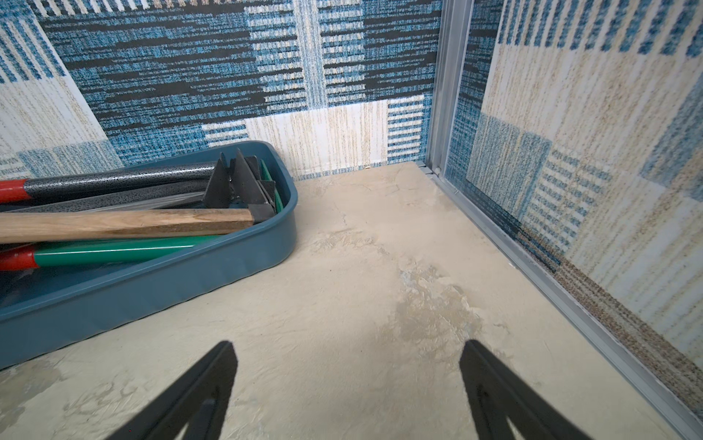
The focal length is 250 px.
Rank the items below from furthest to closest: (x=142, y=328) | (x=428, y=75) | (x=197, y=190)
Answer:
1. (x=428, y=75)
2. (x=197, y=190)
3. (x=142, y=328)

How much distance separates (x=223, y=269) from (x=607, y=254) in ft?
1.253

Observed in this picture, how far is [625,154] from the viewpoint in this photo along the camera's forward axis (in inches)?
8.37

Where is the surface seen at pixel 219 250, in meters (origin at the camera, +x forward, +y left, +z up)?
(0.242, 0.126, -0.030)

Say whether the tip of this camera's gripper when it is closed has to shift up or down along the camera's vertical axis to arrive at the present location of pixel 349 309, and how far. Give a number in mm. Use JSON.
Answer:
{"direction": "down", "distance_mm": 35}

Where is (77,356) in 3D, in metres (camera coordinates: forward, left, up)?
(0.229, 0.251, -0.120)

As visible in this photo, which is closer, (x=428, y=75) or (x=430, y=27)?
(x=430, y=27)

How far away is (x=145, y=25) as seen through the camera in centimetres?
33.4

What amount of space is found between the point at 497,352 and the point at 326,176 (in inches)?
13.79

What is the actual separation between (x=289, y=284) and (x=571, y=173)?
12.66 inches

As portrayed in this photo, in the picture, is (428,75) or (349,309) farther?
(428,75)

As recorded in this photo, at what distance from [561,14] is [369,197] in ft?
0.931

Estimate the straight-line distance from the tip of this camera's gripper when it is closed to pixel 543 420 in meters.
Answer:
0.059

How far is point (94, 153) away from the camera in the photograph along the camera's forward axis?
0.400 metres

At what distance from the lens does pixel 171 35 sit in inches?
13.59

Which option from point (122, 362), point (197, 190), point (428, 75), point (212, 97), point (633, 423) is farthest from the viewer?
point (428, 75)

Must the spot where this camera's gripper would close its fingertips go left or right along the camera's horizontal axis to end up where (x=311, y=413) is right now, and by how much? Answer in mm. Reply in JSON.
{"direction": "left", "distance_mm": 27}

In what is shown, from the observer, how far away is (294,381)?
202mm

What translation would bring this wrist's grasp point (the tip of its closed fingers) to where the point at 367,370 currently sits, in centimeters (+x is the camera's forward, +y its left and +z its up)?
(11.0, -1.6, -6.7)

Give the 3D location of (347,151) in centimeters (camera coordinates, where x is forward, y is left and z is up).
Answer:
(48.4, 0.0, 12.0)

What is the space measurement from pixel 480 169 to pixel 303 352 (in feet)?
1.182

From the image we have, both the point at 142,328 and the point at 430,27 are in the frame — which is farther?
the point at 430,27

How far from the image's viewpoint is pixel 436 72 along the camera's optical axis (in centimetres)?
43.5

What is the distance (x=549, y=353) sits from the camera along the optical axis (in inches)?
8.10

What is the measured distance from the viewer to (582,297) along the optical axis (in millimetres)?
265

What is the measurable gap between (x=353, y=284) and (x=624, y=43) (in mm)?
310

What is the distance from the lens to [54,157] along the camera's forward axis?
391 millimetres
